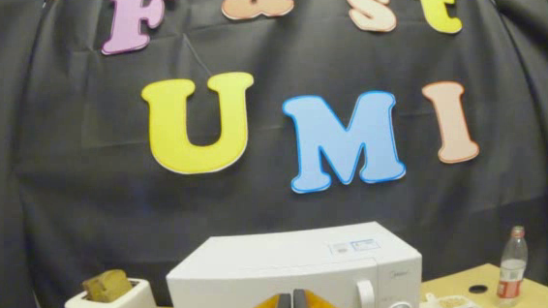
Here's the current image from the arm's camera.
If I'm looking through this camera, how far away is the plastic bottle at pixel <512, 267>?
Around 506mm.
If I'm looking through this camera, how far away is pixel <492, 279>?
Around 673mm.
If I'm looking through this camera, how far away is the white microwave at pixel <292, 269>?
Around 479mm.
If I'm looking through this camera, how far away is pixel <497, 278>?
Around 668mm.
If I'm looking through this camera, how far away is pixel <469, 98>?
Around 968mm.
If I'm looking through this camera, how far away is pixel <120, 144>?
Around 871mm.
